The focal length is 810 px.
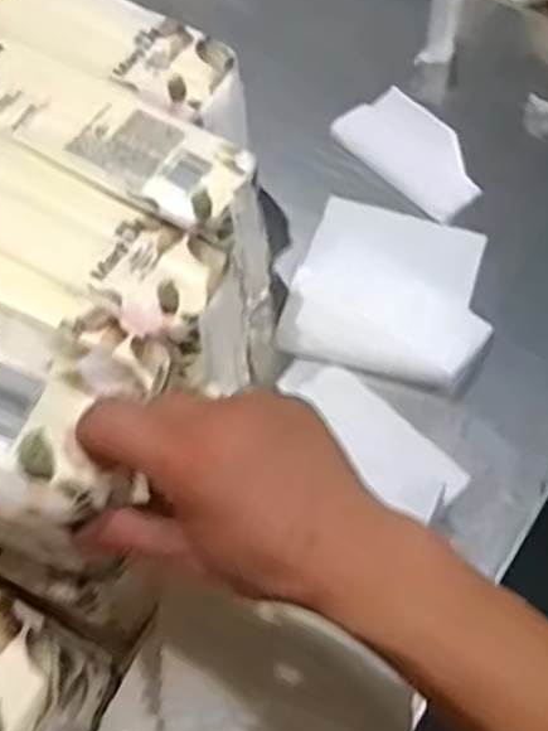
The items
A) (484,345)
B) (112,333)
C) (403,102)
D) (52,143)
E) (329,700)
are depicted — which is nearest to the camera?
(329,700)

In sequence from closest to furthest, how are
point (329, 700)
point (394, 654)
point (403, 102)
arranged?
1. point (394, 654)
2. point (329, 700)
3. point (403, 102)

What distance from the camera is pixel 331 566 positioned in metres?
0.333

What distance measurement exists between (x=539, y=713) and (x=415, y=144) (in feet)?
2.014

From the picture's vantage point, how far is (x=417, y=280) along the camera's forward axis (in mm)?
731

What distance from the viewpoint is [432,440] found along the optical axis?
0.683m

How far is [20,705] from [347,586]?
0.237 m

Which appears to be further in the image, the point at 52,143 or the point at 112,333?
the point at 52,143

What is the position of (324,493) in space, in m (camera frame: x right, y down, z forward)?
(0.021, 0.053, 0.342)

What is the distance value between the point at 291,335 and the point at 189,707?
1.066 feet

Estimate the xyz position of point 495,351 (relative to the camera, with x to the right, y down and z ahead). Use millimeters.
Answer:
(195, -13, 706)

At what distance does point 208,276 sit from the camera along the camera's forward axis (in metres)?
0.585

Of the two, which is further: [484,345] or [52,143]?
[484,345]

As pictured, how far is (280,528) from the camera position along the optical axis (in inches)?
13.23

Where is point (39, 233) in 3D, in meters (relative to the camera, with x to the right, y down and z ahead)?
(-0.170, -0.097, 0.599)

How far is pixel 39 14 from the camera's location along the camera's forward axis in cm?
78.6

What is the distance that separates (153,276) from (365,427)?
0.221 m

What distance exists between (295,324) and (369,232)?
11.6cm

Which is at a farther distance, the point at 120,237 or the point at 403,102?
the point at 403,102

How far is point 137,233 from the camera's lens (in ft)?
1.966

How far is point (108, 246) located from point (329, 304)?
21.3 centimetres

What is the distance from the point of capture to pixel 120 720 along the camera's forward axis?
0.531m

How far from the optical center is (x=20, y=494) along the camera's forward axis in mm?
360
